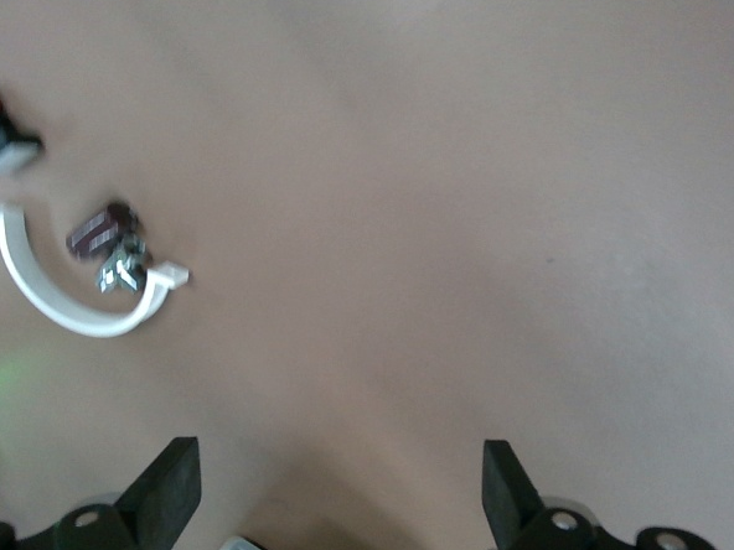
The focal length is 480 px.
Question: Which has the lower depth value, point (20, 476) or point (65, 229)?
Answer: Point (65, 229) is in front.

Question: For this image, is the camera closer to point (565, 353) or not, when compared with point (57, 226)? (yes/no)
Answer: yes

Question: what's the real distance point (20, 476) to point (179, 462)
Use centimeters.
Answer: Estimated: 63.1cm.

